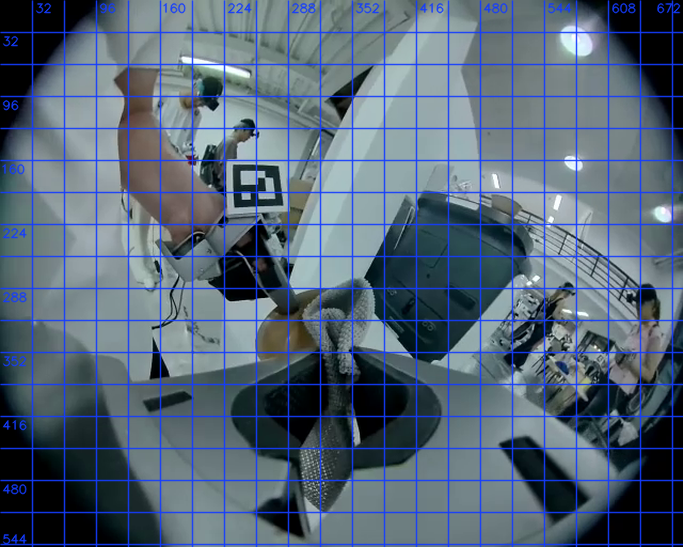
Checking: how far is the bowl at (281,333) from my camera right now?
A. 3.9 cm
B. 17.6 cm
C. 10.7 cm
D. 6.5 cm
B
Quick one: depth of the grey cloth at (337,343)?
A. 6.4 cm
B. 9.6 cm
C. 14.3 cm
B
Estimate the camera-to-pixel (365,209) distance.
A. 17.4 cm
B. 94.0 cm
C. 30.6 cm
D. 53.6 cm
D
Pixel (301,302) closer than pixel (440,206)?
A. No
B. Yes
B
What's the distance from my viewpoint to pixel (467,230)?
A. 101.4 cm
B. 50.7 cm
B
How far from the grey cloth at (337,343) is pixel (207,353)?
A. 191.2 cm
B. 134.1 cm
B
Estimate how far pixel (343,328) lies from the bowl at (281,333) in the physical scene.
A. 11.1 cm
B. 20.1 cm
A
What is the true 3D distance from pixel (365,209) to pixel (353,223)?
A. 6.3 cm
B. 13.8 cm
A
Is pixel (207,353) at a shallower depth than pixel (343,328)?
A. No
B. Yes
A
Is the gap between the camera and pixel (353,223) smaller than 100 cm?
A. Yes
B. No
A
